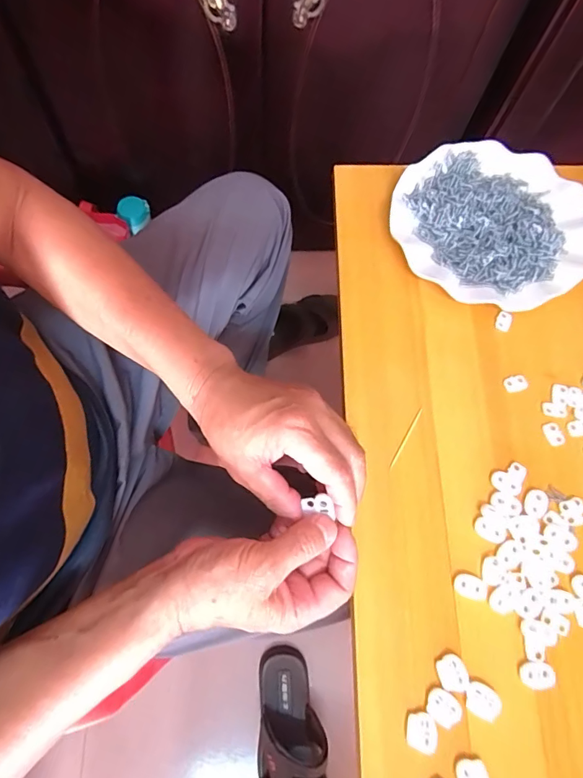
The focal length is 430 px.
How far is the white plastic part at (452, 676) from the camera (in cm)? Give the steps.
Opposite edges: (453, 653), (453, 693)
Actual span ≈ 2.8 cm
Apparent span = 693 - 653 = 40 px
Depth = focal length · actual span / apparent span = 430 · 2.8 / 40 = 30.1 cm
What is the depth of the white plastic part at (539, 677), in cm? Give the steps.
Opposite edges: (519, 675), (555, 675)
Actual span ≈ 2.6 cm
Apparent span = 555 - 519 = 36 px
Depth = focal length · actual span / apparent span = 430 · 2.6 / 36 = 31.1 cm
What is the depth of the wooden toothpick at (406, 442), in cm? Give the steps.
Opposite edges: (421, 410), (389, 468)
Actual span ≈ 5.6 cm
Apparent span = √((421 - 389)² + (468 - 410)²) = 66 px
Depth = focal length · actual span / apparent span = 430 · 5.6 / 66 = 36.5 cm
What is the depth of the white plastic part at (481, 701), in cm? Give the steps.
Opposite edges: (466, 690), (501, 712)
Actual span ≈ 2.9 cm
Apparent span = √((501 - 466)² + (712 - 690)²) = 41 px
Depth = focal length · actual span / apparent span = 430 · 2.9 / 41 = 30.4 cm
